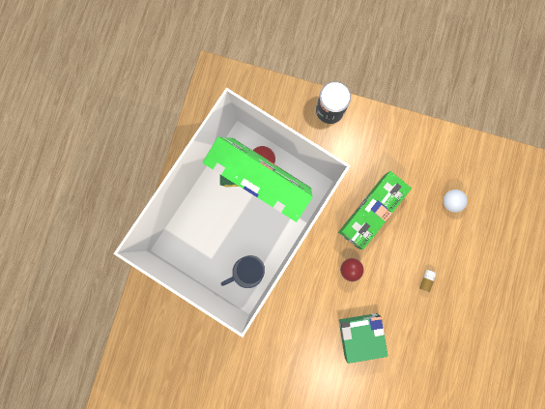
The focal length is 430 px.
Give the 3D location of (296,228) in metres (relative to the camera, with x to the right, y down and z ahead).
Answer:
(0.060, 0.061, 1.069)

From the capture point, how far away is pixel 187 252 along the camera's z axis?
106.9cm

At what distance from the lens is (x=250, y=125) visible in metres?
1.050

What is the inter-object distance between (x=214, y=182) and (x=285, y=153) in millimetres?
194

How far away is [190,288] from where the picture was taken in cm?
94.2

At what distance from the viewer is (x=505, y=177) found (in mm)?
1075

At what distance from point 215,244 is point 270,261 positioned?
0.143m

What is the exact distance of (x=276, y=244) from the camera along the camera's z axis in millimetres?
1067

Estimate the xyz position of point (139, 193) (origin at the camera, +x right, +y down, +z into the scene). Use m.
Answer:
(-0.569, -0.046, 1.870)

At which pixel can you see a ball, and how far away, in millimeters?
(455, 200), 1018 millimeters

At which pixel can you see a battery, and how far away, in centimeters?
(427, 280), 103.2 centimeters

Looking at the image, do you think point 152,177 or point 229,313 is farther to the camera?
point 152,177

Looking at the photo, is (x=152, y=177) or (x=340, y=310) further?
(x=152, y=177)

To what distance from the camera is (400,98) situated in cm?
188.9

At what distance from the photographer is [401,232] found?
1068 millimetres

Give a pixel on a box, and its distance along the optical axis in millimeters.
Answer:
[259, 177], 817 millimeters

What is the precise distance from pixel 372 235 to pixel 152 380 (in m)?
0.630

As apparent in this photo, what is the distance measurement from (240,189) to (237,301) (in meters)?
0.274

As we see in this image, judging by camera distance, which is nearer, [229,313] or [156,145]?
[229,313]

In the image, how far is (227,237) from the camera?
1070 millimetres
